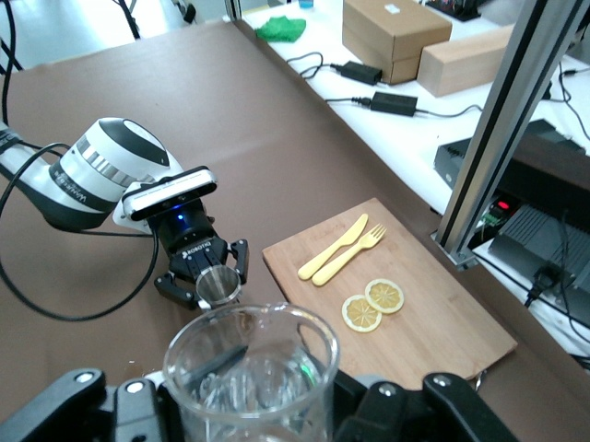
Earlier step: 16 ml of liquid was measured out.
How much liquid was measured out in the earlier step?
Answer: 16 ml
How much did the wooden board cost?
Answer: Can't tell from the photo.
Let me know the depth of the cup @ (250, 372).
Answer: about 5.6 in
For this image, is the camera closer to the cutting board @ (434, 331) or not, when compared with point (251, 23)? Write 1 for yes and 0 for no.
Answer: 1
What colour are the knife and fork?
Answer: They are pale yellow.
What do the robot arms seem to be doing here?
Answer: They seem to be preparing a drink, with a small metal cup held near a clear glass.
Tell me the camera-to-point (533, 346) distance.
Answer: about 19.5 in
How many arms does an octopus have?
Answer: Eight arms
